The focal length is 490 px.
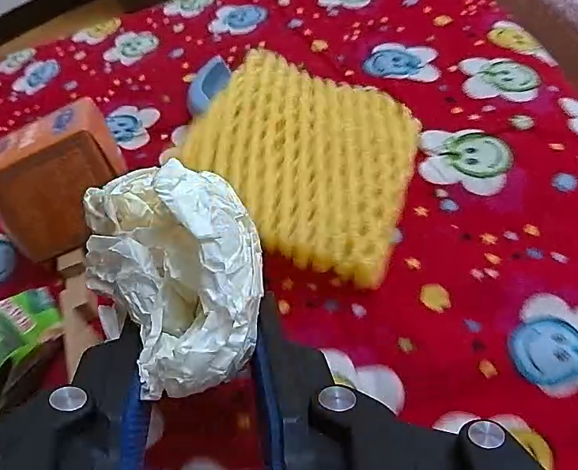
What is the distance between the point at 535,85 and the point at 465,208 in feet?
0.269

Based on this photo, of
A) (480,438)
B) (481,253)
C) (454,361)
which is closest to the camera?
(480,438)

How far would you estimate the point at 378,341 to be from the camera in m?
0.149

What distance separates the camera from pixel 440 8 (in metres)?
0.261

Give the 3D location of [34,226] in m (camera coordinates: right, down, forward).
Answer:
(-0.097, -0.002, 0.169)

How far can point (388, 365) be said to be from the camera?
143 mm

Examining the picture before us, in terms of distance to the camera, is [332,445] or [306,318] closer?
[332,445]

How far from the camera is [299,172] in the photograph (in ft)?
0.549

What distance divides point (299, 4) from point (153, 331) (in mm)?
259

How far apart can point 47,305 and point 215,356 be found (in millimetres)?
112

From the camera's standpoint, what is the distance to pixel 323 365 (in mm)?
96

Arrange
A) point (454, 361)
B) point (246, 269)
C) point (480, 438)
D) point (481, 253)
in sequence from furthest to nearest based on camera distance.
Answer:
point (481, 253), point (454, 361), point (246, 269), point (480, 438)

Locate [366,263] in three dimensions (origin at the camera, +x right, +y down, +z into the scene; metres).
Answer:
(0.025, 0.009, 0.155)

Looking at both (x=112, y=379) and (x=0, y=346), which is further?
(x=0, y=346)

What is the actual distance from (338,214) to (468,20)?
0.166 m

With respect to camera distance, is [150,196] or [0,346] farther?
[0,346]

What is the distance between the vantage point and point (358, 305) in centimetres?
15.8

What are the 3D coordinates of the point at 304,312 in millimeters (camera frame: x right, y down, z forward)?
(6, 25, 161)

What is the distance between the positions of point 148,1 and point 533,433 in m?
1.777

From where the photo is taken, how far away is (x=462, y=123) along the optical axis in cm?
19.9

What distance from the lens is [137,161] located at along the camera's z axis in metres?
0.224

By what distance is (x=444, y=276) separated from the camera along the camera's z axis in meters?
0.159

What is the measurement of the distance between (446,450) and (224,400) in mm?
85
